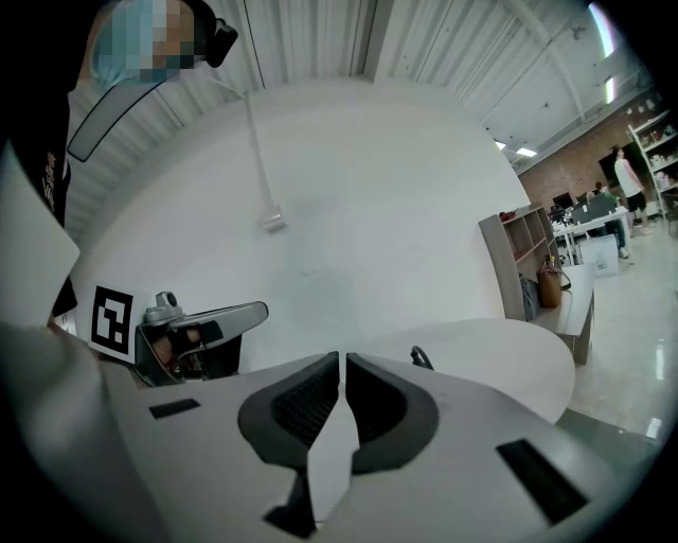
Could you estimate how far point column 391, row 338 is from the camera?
It's 63.6 centimeters away.

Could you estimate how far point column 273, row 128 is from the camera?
It's 75.0 centimeters away.

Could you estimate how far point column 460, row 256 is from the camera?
It's 70.9 centimeters away.

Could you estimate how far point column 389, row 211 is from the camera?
It's 71.3 centimeters away.

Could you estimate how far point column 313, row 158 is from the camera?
It's 73.0 centimeters away.

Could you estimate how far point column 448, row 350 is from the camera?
It's 64.4 centimeters away.

